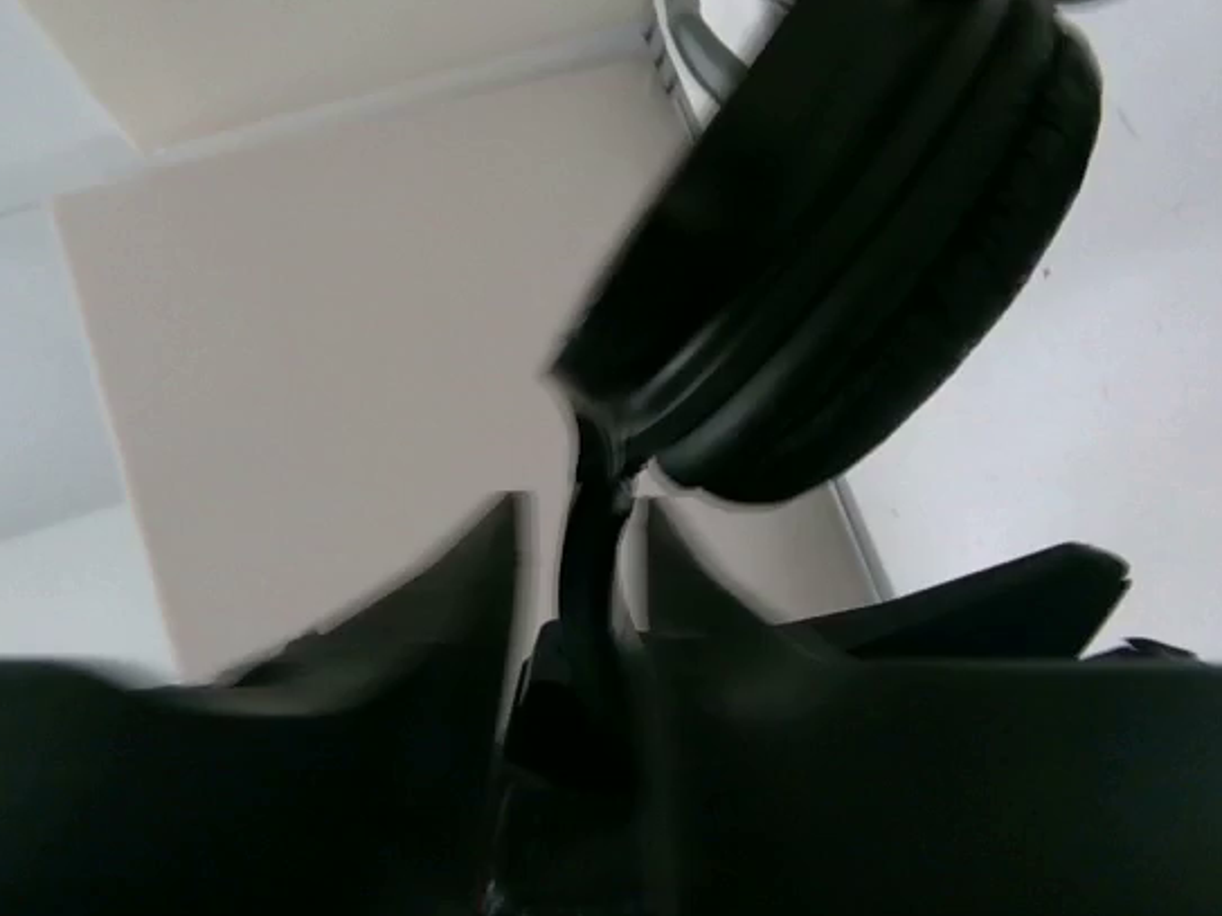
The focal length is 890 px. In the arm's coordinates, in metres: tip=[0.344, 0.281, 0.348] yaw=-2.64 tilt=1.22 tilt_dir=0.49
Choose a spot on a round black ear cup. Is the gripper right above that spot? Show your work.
Round black ear cup: at (865, 230)
Going straight down, the gripper lands at: (593, 512)
Offset right in the image ≈ 0.014 m
Offset up in the image ≈ 0.061 m
Image right, in the arm's axes = (cos(yaw), sin(yaw)) = (cos(-2.64), sin(-2.64)) = (-0.877, -0.481)
Image up, in the arm's axes = (-sin(yaw), cos(yaw)) = (0.481, -0.877)
Move = offset right × image right + offset up × image up = 0.014 × (-0.877, -0.481) + 0.061 × (0.481, -0.877) = (0.017, -0.060) m
New position = tip + move = (0.344, 0.281) + (0.017, -0.060) = (0.361, 0.221) m
Distance to move = √(0.017² + (-0.060)²) = 0.062 m
Lined up (within 0.02 m)? 0.062 ≥ 0.02, so no
